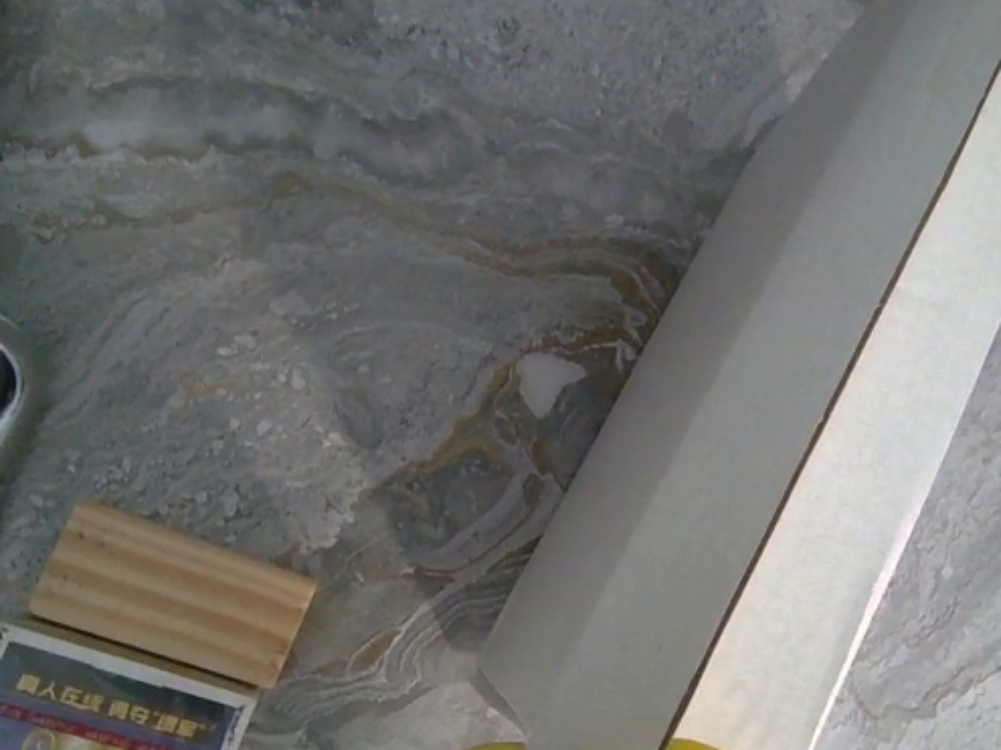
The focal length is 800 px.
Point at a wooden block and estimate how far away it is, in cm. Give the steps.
Position in the image: (148, 587)
Edge pixels: (53, 555), (293, 635)
Apparent span = √((293 − 53)² + (635 − 555)²) = 253 px
Real span ≈ 5.9 cm
Depth = focal length × real span ÷ apparent span = 800 × 5.9 ÷ 253 = 18.7 cm
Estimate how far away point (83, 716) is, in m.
0.184
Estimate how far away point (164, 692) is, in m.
0.190
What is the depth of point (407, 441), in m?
0.229
